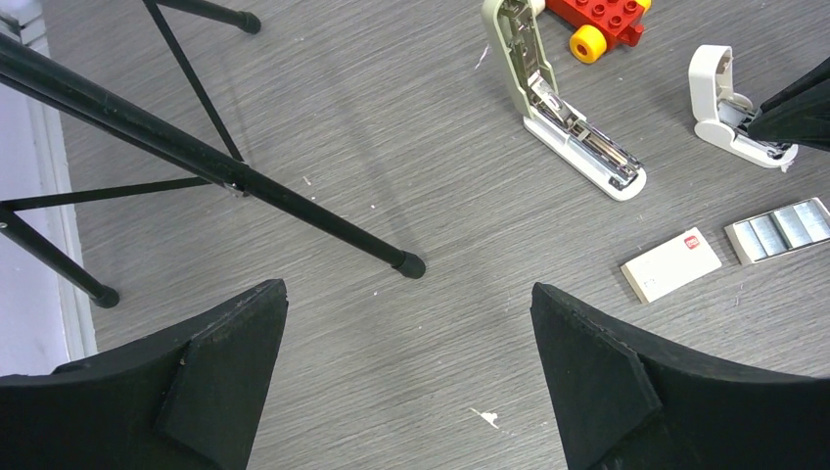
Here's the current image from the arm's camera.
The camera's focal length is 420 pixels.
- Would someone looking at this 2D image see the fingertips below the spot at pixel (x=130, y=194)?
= yes
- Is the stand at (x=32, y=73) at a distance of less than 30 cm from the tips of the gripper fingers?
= yes
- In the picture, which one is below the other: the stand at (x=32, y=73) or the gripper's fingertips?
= the gripper's fingertips
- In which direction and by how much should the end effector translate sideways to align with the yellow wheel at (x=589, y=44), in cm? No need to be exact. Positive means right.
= 14
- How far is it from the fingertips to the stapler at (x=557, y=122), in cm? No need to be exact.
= 22
